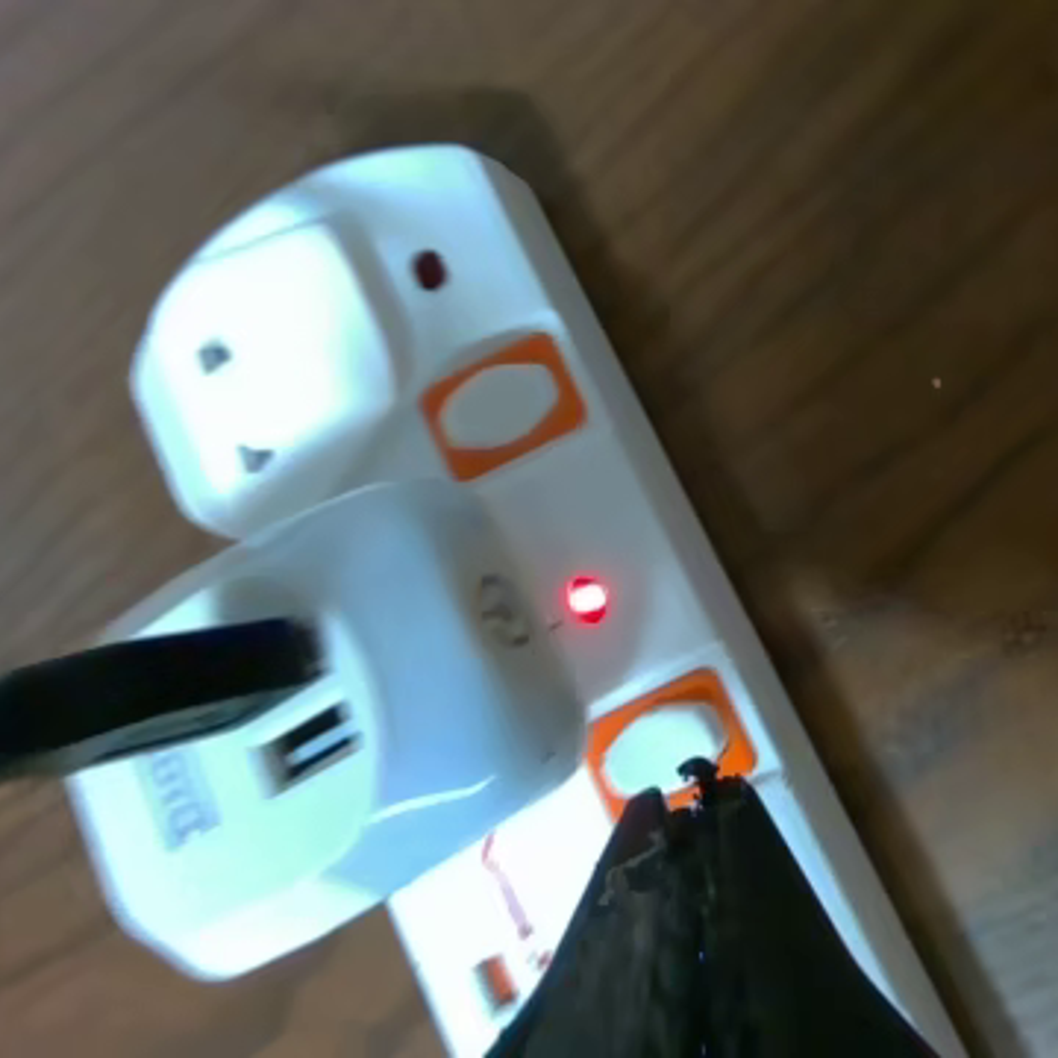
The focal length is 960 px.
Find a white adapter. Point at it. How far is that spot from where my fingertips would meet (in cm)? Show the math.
Where the fingertips would meet: pixel (658, 874), depth ~ 9.5 cm
White adapter: pixel (268, 824), depth ~ 11.5 cm
Forward = object depth - fingertip depth = 11.5 - 9.5 = 2.0 cm
Right of the fingertips ~ -4.7 cm
Down from the fingertips ~ 0.2 cm
Distance = sqrt(forward**2 + right**2 + down**2) = sqrt(2.0**2 + (-4.7)**2 + 0.2**2) = 5.1 cm
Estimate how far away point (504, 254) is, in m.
0.149
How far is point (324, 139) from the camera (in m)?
0.186
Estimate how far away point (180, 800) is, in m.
0.120
